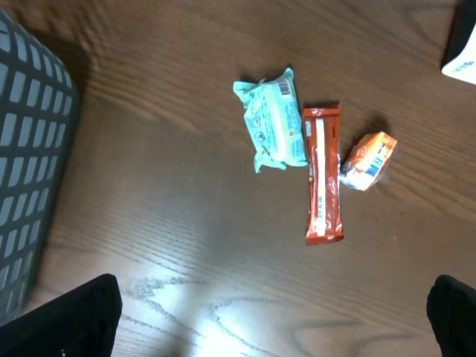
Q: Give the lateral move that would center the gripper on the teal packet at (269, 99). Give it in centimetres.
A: left by 0.4
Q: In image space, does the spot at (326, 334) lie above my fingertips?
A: no
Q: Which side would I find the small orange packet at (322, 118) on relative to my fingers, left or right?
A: right
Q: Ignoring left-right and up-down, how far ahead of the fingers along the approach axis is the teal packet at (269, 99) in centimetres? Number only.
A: 31.7
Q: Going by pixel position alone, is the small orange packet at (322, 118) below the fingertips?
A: no
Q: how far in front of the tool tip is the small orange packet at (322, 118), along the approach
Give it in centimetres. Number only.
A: 33.3
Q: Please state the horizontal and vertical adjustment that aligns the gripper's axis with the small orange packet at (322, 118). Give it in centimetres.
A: right by 6.4, then down by 4.0
